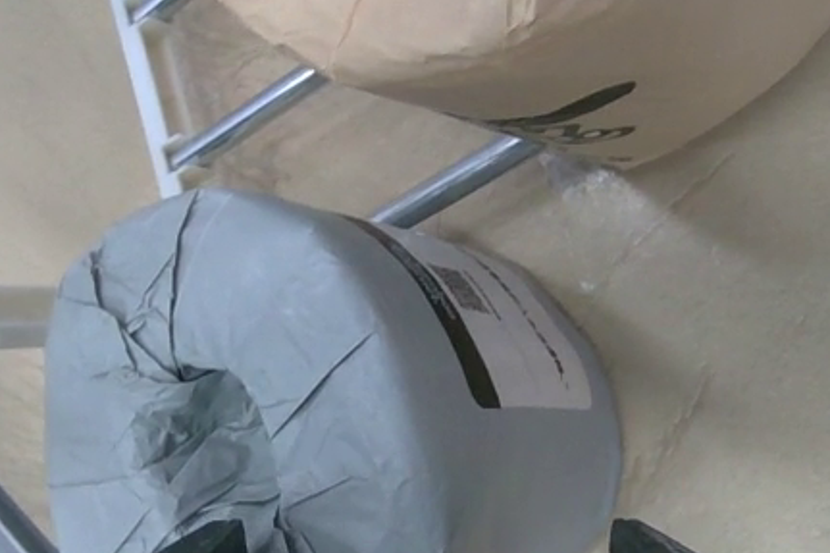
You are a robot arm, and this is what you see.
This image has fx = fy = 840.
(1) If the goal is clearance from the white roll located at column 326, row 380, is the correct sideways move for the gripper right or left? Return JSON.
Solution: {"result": "right"}
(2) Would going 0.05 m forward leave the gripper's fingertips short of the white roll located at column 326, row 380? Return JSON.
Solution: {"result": false}
